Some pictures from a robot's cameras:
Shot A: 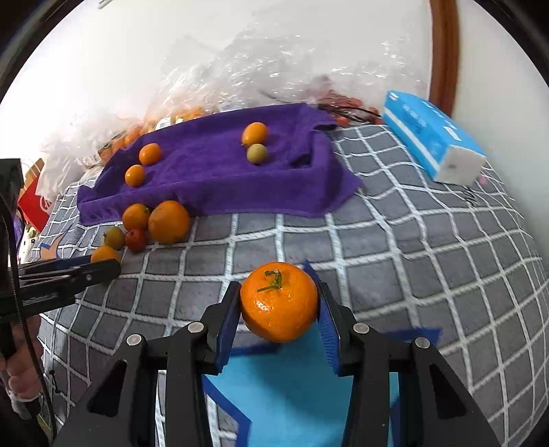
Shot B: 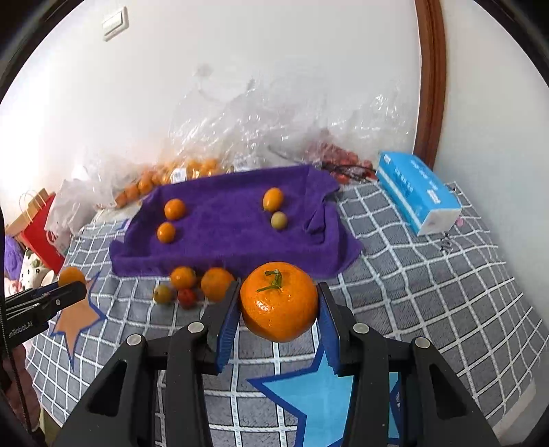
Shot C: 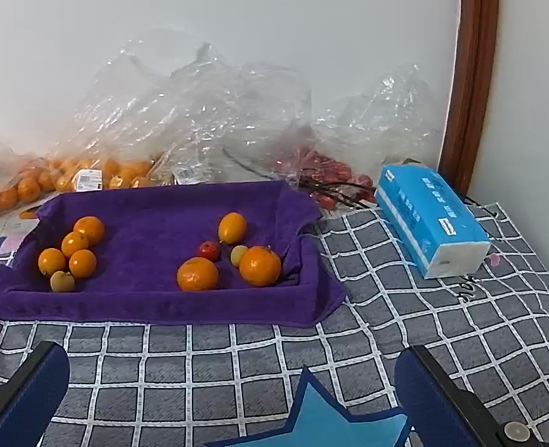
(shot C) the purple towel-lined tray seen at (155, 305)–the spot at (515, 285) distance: 42.3 cm
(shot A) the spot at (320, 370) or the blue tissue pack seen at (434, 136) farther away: the blue tissue pack seen at (434, 136)
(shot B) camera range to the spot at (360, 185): 36.0 cm
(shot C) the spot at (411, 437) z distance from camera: 26.4 cm
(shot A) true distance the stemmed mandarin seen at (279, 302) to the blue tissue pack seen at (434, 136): 23.5 cm
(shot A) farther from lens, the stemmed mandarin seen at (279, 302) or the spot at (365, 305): the spot at (365, 305)
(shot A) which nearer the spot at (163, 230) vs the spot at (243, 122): the spot at (163, 230)
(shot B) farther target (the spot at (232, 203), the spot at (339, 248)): the spot at (232, 203)
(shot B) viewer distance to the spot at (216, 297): 23.1 cm
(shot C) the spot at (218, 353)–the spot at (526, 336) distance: 32.4 cm
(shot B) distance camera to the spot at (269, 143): 37.5 cm
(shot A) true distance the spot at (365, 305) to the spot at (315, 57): 41.8 cm
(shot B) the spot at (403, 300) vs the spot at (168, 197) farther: the spot at (168, 197)
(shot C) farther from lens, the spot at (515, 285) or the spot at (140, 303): the spot at (515, 285)
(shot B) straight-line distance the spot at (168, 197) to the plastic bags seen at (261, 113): 25.0 cm
